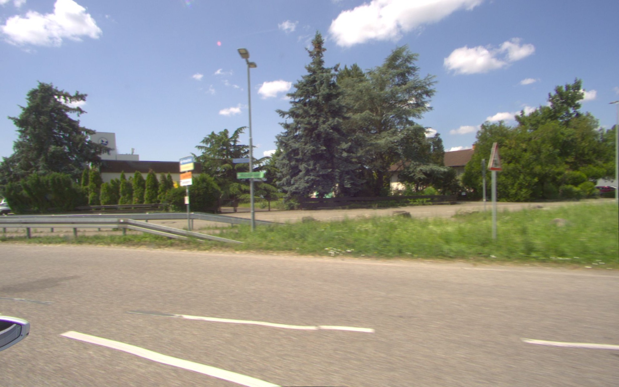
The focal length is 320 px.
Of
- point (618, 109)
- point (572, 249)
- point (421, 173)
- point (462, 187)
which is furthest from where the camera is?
point (462, 187)

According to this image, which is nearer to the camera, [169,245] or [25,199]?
[169,245]

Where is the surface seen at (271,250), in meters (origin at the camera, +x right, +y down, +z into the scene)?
(-1.06, 1.36, 8.79)

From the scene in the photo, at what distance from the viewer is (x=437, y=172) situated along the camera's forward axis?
3111 centimetres

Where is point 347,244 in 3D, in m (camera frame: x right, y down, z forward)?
(1.03, 1.18, 8.68)

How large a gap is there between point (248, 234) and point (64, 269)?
5.02 metres

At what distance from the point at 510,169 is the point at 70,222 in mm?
38097

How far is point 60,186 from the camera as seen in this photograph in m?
21.6

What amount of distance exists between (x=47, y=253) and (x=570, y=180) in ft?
164

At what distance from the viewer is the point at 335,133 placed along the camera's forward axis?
2637 centimetres

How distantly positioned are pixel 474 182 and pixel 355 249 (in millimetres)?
33783

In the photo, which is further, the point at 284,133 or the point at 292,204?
the point at 284,133

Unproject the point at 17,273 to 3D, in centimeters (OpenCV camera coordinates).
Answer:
(-608, 147, 658)

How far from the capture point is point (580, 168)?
135 feet

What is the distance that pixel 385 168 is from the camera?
115ft

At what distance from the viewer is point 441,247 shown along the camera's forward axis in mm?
7942

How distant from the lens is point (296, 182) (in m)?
26.2

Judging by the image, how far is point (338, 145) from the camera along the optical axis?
26.1 m

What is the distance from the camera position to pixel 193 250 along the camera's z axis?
9099mm

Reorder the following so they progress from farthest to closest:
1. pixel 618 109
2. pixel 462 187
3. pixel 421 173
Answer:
pixel 462 187 → pixel 421 173 → pixel 618 109

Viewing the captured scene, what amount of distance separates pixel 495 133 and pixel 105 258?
40.1 m

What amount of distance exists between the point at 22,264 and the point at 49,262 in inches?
20.4

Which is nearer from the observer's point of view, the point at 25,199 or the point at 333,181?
the point at 25,199
